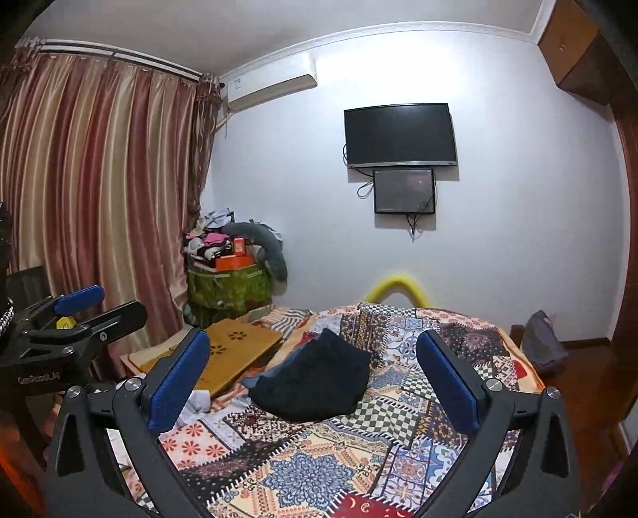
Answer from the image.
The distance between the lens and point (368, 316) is 0.9 metres.
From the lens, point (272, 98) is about 1.7 metres away.
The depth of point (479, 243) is 1.3 metres.
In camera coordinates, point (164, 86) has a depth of 1.4 metres.
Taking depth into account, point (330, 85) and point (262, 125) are 0.7 metres apart.
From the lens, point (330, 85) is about 1.5 metres away.
